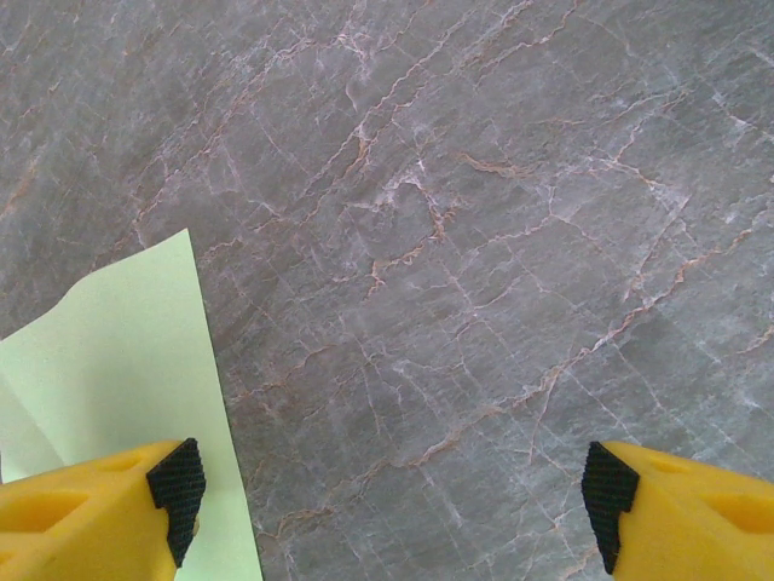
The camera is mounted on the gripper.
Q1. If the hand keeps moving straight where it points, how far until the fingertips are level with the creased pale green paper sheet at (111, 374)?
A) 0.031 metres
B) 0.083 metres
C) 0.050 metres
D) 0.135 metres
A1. D

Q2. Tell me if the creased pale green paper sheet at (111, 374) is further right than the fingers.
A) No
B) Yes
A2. A

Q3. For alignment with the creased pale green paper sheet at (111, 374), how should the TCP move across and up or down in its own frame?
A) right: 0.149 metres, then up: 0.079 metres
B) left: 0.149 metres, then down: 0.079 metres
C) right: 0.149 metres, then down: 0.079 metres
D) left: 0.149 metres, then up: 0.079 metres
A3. B

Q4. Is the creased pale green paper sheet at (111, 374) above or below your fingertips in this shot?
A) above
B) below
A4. A

